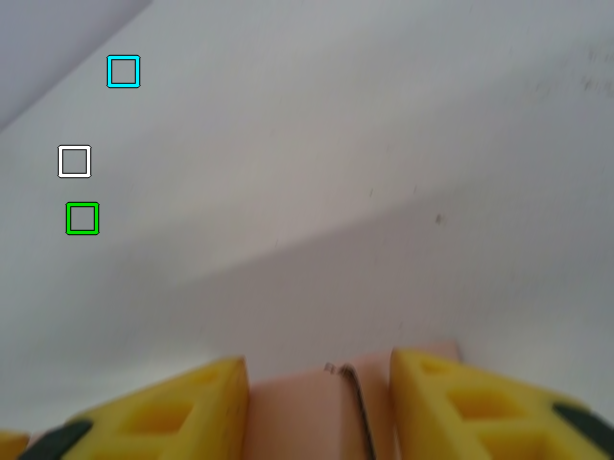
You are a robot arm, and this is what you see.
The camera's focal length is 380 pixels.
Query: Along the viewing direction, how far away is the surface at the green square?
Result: ~37.0 cm
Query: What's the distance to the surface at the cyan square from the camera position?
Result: ~39.2 cm
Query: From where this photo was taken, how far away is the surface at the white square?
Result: ~40.4 cm
